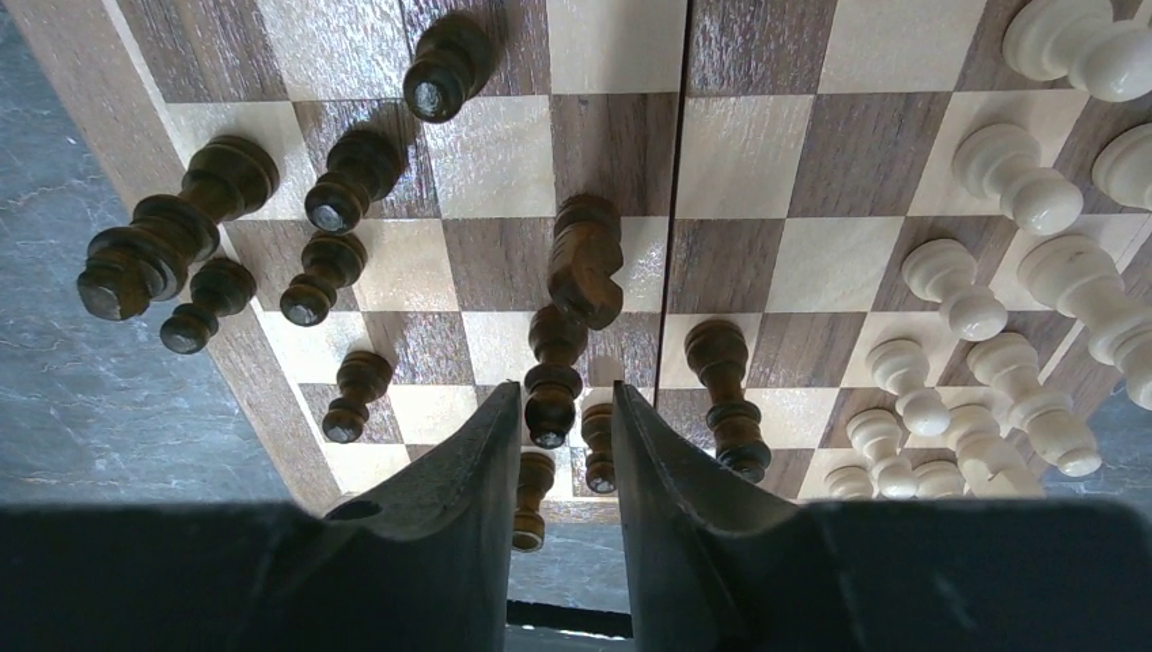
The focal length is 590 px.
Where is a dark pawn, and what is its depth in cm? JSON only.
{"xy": [222, 281], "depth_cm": 15.7}
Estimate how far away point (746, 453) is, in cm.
13.7
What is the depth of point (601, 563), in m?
0.311
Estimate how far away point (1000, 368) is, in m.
0.164
